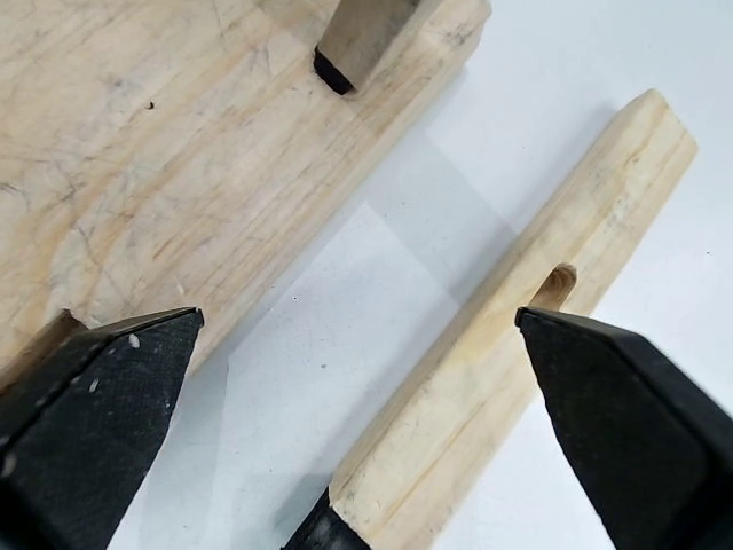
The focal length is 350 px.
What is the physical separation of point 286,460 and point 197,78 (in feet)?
0.434

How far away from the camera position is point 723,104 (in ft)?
0.617

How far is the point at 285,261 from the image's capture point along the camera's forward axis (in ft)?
0.390

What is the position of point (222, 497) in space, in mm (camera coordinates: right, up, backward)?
(-48, -69, -120)

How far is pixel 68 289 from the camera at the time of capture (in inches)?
3.83

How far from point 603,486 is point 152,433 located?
0.093m

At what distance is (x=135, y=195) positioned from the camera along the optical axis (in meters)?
0.104

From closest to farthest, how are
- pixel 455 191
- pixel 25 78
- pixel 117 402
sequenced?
pixel 117 402 < pixel 25 78 < pixel 455 191

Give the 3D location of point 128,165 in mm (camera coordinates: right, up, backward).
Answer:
(-70, 40, -105)

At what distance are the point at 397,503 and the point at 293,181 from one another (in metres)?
0.109

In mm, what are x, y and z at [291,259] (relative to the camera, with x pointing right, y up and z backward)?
(-25, 13, -121)

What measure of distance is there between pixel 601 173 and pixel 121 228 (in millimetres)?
172

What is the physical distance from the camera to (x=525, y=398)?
0.127 metres

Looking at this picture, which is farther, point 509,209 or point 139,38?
point 509,209

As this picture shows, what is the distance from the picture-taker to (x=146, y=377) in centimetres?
7.4

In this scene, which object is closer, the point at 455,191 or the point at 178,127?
the point at 178,127

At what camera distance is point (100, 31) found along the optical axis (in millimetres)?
108

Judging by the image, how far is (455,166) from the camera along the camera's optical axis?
152mm

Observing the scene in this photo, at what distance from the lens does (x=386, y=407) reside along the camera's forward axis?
0.131 meters

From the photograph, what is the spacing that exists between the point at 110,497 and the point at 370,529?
7.4 centimetres

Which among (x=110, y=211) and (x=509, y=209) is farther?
(x=509, y=209)

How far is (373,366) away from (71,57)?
5.56 inches

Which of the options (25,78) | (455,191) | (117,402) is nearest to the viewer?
(117,402)
